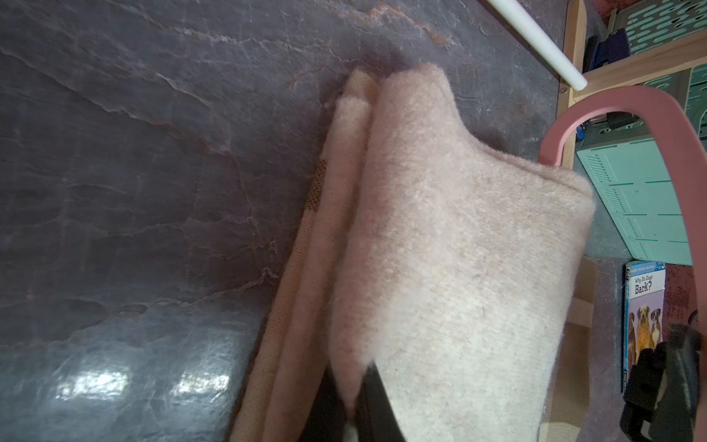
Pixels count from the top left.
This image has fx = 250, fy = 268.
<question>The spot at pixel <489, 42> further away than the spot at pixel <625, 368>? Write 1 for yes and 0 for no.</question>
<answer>0</answer>
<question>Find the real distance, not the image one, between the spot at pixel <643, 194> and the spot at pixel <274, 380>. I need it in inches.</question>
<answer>20.4</answer>
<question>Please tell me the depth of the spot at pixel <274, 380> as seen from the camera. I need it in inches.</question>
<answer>5.1</answer>
